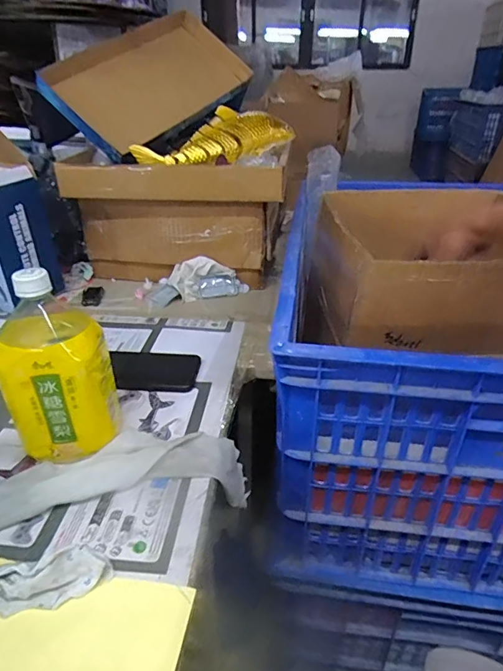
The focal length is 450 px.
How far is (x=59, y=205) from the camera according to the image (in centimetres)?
86.0

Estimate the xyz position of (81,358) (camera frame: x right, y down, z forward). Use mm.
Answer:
(-159, 22, 424)

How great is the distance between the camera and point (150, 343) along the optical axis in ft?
2.236

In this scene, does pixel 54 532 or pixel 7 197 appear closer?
pixel 54 532

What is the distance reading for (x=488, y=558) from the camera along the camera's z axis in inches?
25.86

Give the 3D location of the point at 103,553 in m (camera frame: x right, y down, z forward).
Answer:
(-0.127, 0.188, 0.389)

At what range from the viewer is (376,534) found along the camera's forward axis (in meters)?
0.670

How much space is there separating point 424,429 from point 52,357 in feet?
1.388

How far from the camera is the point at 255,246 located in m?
0.810

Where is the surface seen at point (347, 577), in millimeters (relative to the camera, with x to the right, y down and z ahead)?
(152, 385, 719)

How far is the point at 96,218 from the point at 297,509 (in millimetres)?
608

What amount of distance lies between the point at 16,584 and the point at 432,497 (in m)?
0.494

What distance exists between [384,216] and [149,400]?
1.726ft

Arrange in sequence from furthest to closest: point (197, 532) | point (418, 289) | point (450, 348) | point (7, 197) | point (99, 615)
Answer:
point (7, 197) > point (450, 348) > point (418, 289) > point (197, 532) > point (99, 615)

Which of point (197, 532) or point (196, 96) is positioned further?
point (196, 96)

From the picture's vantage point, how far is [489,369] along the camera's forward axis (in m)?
0.468

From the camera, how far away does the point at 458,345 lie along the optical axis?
1.949 feet

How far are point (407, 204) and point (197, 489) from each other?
59.0 cm

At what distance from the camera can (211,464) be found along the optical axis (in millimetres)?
473

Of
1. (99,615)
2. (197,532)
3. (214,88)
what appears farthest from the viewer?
(214,88)

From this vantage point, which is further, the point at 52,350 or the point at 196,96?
the point at 196,96

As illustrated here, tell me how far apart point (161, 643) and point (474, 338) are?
1.620 ft

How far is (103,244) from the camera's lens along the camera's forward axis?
85.3cm
